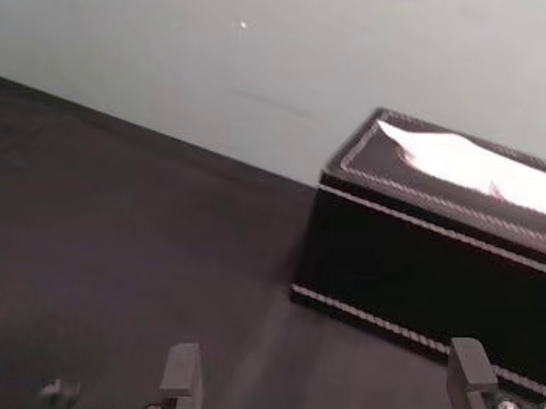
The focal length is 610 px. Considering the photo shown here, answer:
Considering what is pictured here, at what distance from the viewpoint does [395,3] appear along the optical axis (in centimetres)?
67.3

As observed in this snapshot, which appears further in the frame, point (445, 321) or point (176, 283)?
point (176, 283)

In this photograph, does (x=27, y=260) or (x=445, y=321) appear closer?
(x=445, y=321)

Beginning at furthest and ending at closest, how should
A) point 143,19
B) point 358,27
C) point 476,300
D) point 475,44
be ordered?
1. point 143,19
2. point 358,27
3. point 475,44
4. point 476,300

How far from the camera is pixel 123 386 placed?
311mm

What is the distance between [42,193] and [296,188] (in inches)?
7.77

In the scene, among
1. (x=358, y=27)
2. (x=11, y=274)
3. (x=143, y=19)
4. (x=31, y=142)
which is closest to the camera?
(x=11, y=274)

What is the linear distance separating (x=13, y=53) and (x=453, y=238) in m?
0.811

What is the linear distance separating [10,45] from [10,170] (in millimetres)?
547

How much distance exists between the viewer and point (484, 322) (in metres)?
0.340

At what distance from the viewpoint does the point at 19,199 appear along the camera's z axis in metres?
0.427

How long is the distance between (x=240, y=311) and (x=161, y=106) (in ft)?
1.779

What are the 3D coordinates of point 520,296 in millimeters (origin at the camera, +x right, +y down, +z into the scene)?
(131, 48, 324)

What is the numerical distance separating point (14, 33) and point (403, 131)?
2.375 ft

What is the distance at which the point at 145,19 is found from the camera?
2.649 feet

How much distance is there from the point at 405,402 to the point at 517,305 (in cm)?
7.9

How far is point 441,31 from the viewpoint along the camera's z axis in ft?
2.191

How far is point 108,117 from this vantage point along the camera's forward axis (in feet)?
1.831

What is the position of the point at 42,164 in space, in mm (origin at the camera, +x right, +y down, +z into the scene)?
(-176, -31, 472)

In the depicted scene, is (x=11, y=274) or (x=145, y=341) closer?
(x=145, y=341)

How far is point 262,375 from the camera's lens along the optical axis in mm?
333

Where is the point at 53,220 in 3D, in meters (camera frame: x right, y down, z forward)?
(-0.147, 0.010, 0.415)

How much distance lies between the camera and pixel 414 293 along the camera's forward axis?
0.350 metres
